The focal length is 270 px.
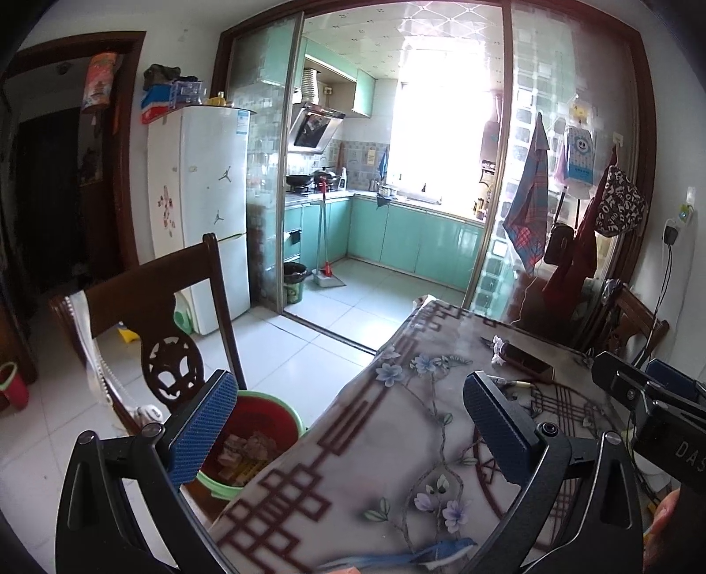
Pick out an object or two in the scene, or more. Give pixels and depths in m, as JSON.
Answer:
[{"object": "dark wooden chair", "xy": [150, 305], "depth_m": 0.452}, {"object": "desk", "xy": [380, 446], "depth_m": 0.369}]

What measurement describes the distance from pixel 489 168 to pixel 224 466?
3.16 m

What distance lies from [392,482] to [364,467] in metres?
0.05

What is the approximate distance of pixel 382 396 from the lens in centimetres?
46.6

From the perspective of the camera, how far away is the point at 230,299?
1791mm

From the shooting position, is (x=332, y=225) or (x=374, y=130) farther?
(x=374, y=130)

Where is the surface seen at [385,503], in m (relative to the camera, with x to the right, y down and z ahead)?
(0.051, 0.288, 0.281)

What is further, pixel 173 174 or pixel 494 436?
pixel 173 174

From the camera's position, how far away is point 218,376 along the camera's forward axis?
0.333ft

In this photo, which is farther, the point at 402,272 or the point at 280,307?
the point at 402,272

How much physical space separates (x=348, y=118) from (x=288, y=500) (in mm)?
3750

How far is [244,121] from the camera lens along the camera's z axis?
1.35 metres

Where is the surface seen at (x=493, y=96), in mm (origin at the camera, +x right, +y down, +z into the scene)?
(1601, -2135, 2093)

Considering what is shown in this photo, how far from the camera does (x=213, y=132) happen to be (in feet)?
3.94

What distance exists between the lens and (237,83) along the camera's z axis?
148.9cm

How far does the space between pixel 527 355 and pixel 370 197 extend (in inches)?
98.54

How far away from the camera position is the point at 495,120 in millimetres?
2181

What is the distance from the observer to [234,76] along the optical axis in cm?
146.9
